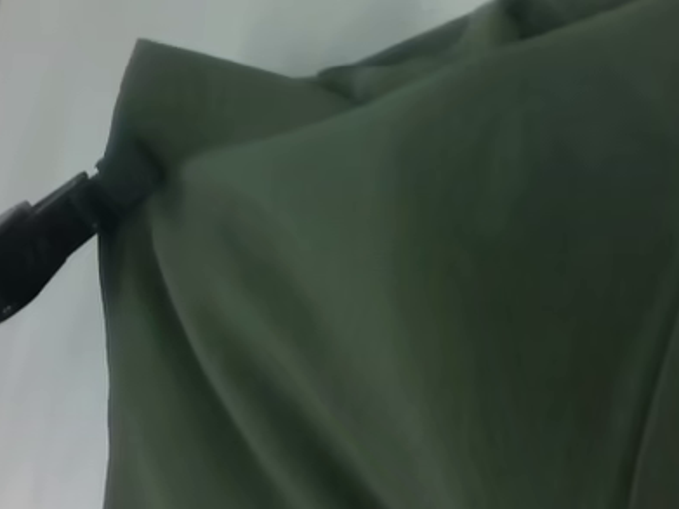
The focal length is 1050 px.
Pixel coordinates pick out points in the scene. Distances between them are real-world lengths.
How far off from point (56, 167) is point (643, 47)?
46.1 cm

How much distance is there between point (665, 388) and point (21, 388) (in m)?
0.430

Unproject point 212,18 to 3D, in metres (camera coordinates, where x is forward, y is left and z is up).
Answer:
(0.518, 0.062, 0.116)

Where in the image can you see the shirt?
(459,367)

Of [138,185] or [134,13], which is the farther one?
[134,13]

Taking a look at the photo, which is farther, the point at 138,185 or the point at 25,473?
the point at 25,473

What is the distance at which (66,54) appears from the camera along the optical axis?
2.293 ft

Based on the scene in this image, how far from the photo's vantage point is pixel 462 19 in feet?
1.120

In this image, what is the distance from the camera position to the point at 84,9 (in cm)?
69.5

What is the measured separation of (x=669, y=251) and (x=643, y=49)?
0.052 m

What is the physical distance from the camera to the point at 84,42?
67.4 centimetres

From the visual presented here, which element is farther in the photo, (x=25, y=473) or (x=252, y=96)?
(x=25, y=473)

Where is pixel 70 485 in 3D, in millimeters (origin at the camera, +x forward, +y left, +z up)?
(490, 126, -108)

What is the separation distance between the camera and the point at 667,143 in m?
0.248

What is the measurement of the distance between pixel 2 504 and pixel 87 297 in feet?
0.391

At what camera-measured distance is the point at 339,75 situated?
0.377 metres

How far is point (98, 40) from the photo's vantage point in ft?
2.151

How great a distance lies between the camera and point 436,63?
0.337m
